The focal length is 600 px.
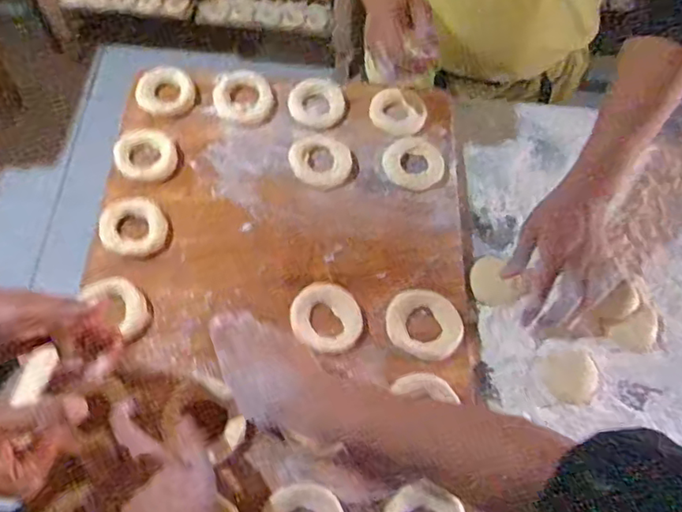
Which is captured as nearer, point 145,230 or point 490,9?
point 145,230

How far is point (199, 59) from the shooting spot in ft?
6.576

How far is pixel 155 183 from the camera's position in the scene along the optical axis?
0.709 m

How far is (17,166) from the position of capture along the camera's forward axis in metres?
1.841

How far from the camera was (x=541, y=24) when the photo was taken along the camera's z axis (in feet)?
2.752

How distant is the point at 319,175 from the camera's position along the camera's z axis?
734 mm

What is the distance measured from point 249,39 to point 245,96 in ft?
4.194

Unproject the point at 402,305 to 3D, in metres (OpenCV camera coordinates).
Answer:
(0.068, 0.054, 0.661)

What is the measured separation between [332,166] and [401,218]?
0.106m

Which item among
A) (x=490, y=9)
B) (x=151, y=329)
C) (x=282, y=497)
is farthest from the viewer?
(x=490, y=9)

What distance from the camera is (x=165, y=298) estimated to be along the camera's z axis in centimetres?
65.1

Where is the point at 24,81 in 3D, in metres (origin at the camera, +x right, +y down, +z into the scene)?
(-0.960, -0.529, 1.818)

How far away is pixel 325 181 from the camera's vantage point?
0.733m

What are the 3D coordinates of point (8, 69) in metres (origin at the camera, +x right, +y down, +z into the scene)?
(-0.987, -0.554, 1.776)

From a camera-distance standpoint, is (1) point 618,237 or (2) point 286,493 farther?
(1) point 618,237

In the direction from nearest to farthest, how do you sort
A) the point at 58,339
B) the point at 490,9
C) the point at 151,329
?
the point at 58,339
the point at 151,329
the point at 490,9

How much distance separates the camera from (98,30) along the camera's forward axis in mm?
1904

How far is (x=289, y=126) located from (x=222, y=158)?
96mm

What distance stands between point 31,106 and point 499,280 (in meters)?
1.680

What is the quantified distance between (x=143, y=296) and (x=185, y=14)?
4.536 ft

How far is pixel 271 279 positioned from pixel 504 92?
483 mm

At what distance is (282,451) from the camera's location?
582mm
